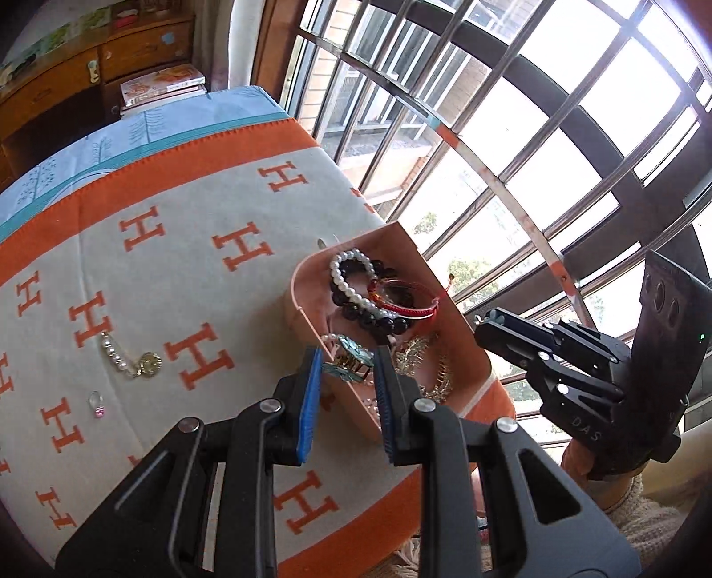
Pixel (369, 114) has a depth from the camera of 1.292 m.
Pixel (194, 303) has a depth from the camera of 0.209 m.
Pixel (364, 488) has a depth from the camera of 0.184 m.
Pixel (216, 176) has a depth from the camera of 0.275 m.
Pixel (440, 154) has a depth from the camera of 0.451 m.
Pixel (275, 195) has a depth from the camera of 0.288 m.
